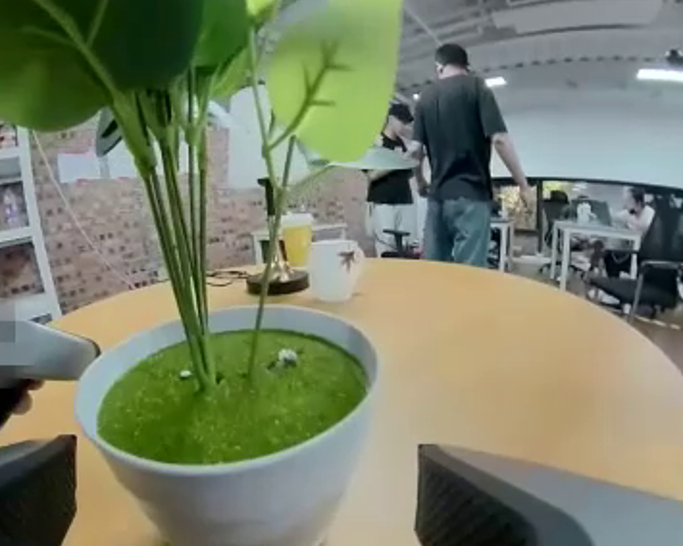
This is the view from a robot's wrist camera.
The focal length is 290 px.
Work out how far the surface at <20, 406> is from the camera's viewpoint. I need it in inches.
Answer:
3.6 inches
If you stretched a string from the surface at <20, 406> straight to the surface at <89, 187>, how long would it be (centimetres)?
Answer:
226.7 centimetres
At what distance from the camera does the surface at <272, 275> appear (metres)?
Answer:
0.539 metres
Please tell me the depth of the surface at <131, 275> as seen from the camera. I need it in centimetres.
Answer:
187.5 centimetres
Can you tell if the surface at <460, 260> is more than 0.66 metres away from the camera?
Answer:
Yes
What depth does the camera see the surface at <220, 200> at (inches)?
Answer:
98.3 inches
